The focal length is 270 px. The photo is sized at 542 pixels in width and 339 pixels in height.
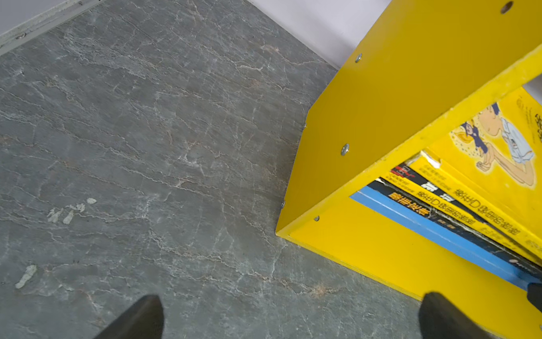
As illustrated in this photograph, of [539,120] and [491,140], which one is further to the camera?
[539,120]

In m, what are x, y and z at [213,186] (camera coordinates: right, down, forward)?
(-0.066, 0.019, 0.320)

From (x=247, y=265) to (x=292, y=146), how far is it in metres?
0.17

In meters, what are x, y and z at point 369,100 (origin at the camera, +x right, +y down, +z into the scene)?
(0.084, -0.055, 0.223)

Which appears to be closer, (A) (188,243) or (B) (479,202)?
(B) (479,202)

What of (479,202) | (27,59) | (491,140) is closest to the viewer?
(479,202)

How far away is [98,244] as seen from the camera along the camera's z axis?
25.8cm

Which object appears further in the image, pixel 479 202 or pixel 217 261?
pixel 217 261

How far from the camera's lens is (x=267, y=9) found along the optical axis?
50.1 cm

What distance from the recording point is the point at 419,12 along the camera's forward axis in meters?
0.20

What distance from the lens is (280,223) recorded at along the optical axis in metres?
0.32

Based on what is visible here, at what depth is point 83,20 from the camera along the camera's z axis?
0.34 meters

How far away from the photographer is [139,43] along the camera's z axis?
1.188 feet

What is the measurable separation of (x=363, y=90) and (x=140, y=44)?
0.981 feet

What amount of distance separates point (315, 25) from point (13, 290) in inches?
20.63

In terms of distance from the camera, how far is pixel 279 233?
0.32 m

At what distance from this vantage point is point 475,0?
14.3 cm

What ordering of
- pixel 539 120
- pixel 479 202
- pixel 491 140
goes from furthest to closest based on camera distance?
pixel 539 120 > pixel 491 140 > pixel 479 202

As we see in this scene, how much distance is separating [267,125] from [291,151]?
51mm

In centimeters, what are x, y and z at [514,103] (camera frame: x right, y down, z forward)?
(22.9, -5.9, 23.9)

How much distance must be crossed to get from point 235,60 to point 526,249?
0.40 m

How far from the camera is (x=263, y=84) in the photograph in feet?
1.37

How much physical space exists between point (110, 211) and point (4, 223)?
0.07m
